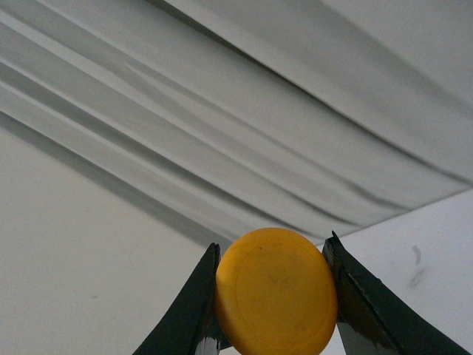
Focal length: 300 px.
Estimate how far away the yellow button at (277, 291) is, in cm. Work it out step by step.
Physical span ≈ 3.3 cm
Opposite edges: (216, 291), (335, 291)
Apparent span = 335 - 216 = 119 px
Depth = focal length * physical span / apparent span = 300 * 3.3 / 119 = 8.3 cm
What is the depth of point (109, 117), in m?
0.560
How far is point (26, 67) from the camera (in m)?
0.529
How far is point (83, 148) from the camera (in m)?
0.708
